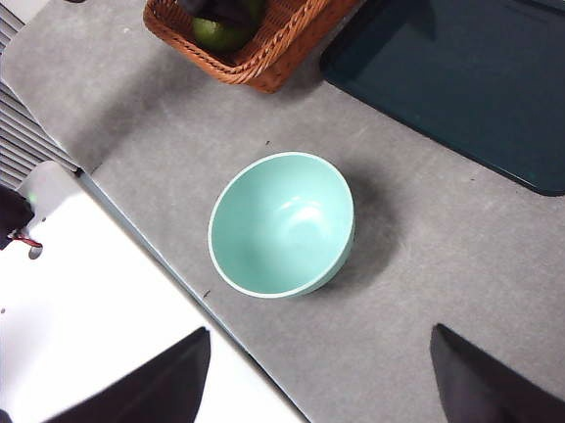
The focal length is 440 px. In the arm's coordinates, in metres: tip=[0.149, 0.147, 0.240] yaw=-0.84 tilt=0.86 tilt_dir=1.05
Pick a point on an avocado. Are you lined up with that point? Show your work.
Avocado: pixel (222, 34)
Going straight down, the gripper lands at: (427, 401)
Offset right in the picture ≈ -0.168 m
Offset up in the picture ≈ 0.356 m
Picture right, in the arm's axes = (cos(yaw), sin(yaw)) = (cos(-0.84), sin(-0.84)) = (0.667, -0.745)
Picture up, in the arm's axes = (-sin(yaw), cos(yaw)) = (0.745, 0.667)
Move = offset right · picture right + offset up · picture up = -0.168 · (0.667, -0.745) + 0.356 · (0.745, 0.667) = (0.153, 0.363) m
Target = tip + move = (0.149, 0.147) + (0.153, 0.363) = (0.302, 0.510) m
Distance to move = √(0.153² + 0.363²) = 0.394 m
Lined up (within 0.02 m)? 0.394 ≥ 0.02, so no
